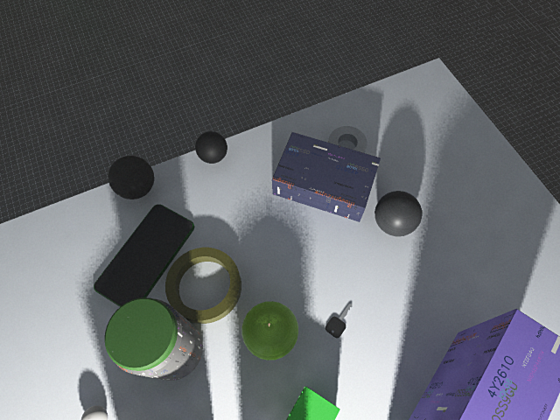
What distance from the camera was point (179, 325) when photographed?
1.471 feet

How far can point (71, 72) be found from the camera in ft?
5.333

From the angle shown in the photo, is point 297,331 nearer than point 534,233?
Yes

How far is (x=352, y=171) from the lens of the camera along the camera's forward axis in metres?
0.621

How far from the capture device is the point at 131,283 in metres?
0.595

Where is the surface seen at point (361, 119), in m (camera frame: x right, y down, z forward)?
(0.141, -0.156, 0.721)

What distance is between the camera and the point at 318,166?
0.625m

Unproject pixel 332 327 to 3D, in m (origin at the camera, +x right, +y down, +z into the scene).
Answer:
(0.072, 0.161, 0.572)

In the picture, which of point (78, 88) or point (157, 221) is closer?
point (157, 221)

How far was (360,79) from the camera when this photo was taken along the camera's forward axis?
62.90 inches

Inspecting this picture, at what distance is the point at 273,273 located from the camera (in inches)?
23.93

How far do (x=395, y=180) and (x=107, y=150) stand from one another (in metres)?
1.141

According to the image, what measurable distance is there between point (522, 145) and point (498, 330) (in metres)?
1.254

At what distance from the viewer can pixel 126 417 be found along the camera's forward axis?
530 mm

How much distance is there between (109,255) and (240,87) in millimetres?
1105

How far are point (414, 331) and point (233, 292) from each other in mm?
253

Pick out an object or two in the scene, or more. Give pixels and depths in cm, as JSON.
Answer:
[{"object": "ball", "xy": [130, 177], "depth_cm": 60.7}, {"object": "box", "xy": [325, 176], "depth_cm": 61.8}]

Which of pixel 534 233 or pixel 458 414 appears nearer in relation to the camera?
pixel 458 414
